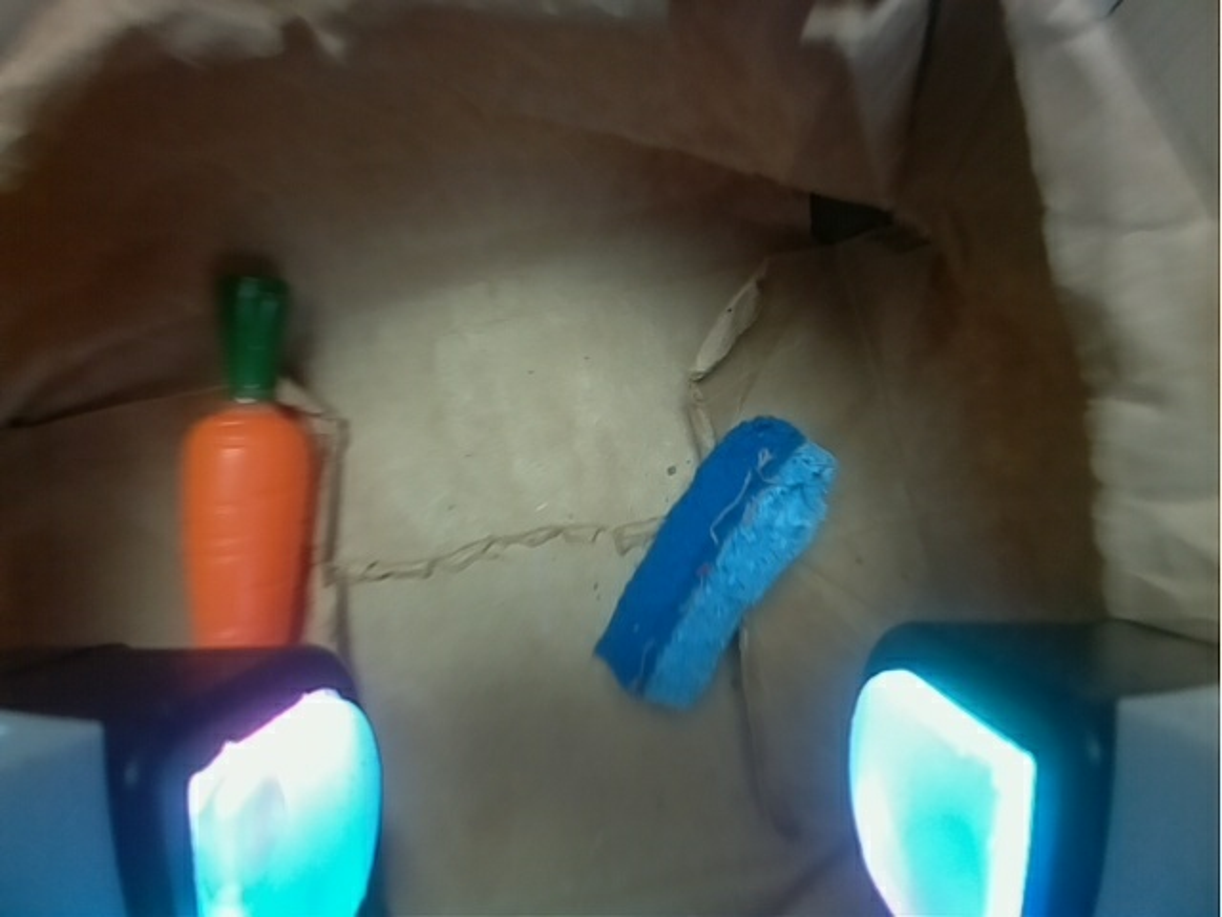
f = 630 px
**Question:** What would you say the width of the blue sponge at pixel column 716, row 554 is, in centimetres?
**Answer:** 2.8

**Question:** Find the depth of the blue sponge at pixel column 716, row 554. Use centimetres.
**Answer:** 13.6

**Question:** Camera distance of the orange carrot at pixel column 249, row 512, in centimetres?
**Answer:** 14.6

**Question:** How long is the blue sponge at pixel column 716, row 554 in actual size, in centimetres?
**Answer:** 6.8

